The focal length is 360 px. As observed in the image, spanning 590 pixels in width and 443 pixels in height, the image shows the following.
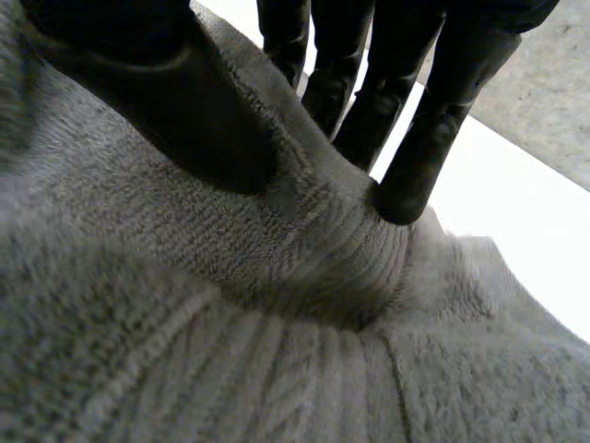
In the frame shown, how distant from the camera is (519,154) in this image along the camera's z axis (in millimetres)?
508

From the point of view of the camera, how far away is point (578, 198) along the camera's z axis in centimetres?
46.3

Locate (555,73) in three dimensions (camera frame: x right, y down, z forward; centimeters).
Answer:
(36.4, -20.0, 49.6)

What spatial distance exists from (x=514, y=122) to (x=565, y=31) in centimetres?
12.4

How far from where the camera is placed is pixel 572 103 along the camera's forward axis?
0.49 metres

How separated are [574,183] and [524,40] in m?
0.22

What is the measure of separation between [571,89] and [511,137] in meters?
0.09

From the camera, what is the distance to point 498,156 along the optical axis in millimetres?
474

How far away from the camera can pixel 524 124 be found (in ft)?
1.75

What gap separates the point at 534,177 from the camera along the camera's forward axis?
46.5 cm

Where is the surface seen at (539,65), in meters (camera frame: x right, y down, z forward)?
(0.350, -0.215, 0.506)

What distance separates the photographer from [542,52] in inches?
19.74

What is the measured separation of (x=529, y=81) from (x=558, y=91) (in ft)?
0.13

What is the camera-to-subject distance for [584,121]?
19.21 inches
